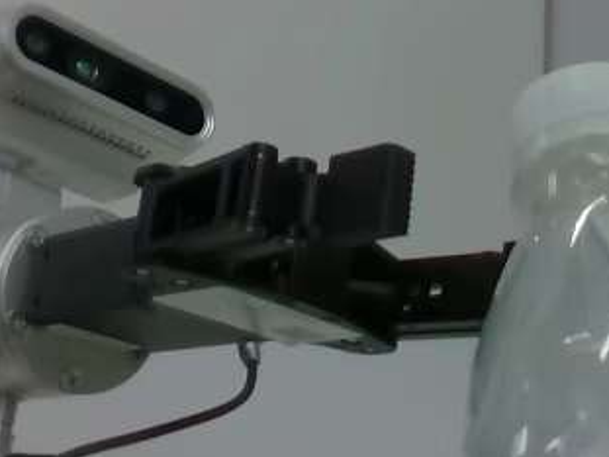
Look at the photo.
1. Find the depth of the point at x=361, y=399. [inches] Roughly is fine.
Estimated at 34 inches.
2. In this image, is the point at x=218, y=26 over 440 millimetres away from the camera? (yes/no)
Yes.
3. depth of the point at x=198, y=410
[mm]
Looks like 826 millimetres.
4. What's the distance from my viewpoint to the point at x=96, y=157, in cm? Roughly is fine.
Somewhere near 39 centimetres.
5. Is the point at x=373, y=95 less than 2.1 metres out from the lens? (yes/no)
Yes.
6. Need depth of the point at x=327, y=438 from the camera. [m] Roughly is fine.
Roughly 0.85 metres.
